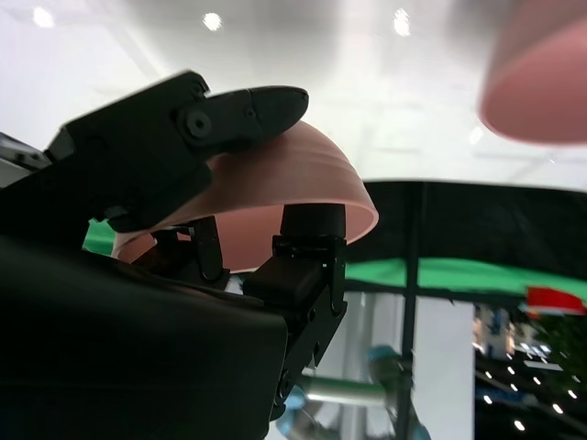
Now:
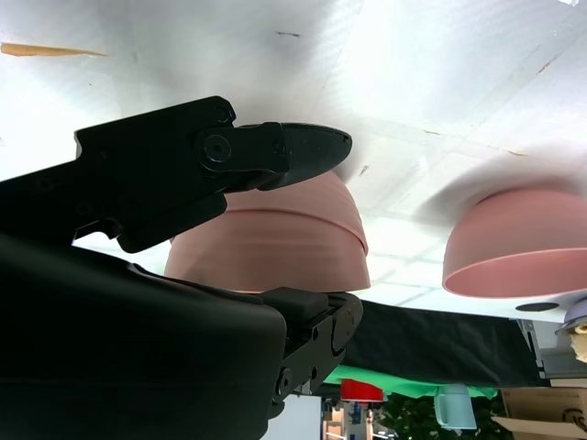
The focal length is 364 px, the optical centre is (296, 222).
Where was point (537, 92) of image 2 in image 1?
out of view
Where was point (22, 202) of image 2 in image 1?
on the gripper
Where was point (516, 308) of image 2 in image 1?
out of view
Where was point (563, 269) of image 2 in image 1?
out of view
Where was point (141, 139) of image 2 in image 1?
on the gripper
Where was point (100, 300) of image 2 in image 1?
on the gripper
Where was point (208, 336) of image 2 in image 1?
on the gripper
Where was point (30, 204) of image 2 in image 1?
on the gripper
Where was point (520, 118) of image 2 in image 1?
out of view
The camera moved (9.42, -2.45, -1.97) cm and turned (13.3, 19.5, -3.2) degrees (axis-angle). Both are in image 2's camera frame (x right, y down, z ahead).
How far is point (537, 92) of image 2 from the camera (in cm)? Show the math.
Match in image 1: out of view, so can't triangulate
Estimated depth ≈ 17.7 cm
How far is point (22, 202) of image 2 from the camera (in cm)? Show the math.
Match in image 1: it moves with the camera, so can't triangulate
Estimated depth ≈ 6.5 cm
